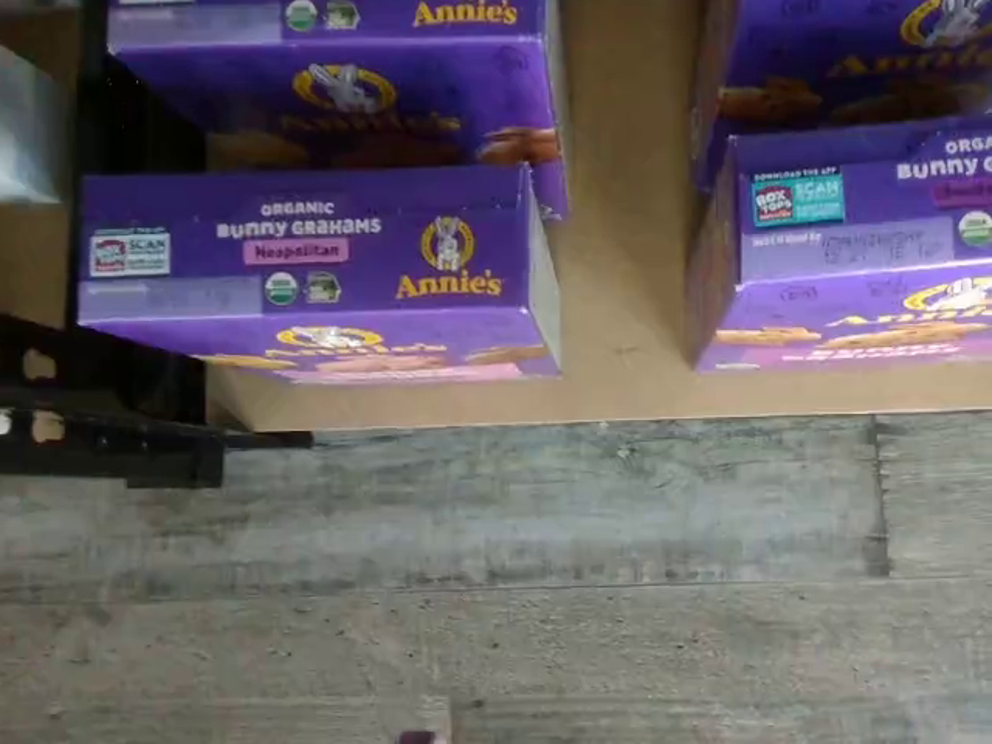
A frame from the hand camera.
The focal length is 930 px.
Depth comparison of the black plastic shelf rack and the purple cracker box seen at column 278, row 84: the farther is the black plastic shelf rack.
